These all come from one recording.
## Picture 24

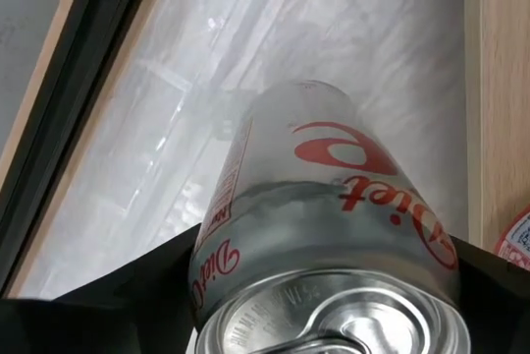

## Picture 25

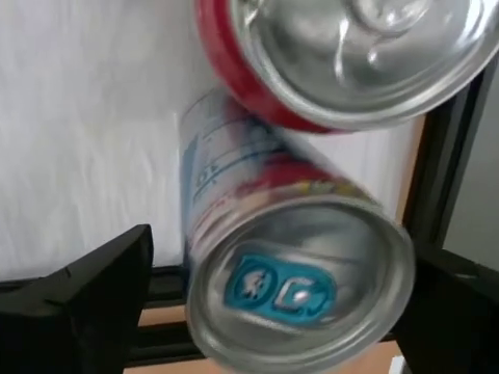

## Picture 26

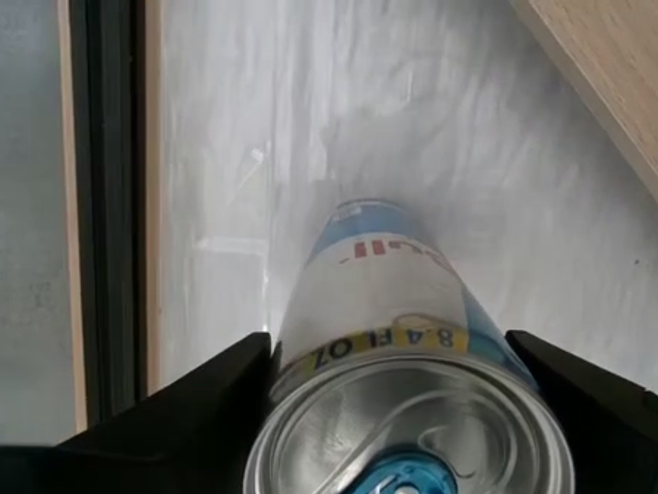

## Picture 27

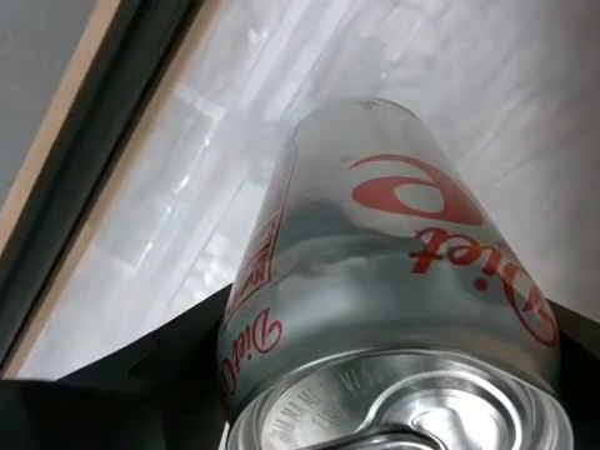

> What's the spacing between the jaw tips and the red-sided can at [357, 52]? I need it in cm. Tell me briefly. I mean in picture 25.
Approximately 6.5 cm.
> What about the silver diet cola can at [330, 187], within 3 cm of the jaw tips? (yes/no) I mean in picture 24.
No
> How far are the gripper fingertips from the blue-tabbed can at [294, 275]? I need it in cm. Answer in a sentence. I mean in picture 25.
The blue-tabbed can at [294, 275] is 3.4 cm away.
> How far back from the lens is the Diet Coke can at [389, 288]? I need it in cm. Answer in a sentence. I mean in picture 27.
I'd estimate 6.2 cm.
